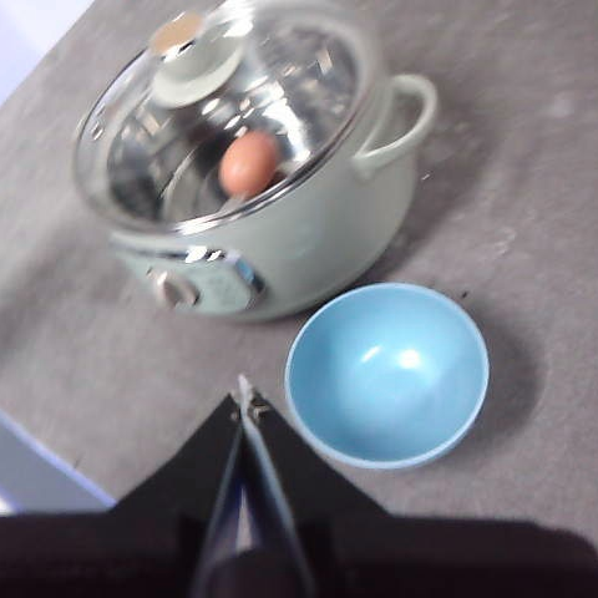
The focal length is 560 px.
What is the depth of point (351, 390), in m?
0.38
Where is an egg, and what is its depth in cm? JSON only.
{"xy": [251, 165], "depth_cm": 43.9}
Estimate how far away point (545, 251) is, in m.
0.39
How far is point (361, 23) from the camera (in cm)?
37.5
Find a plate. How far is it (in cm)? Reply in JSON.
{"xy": [385, 371], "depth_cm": 38.0}
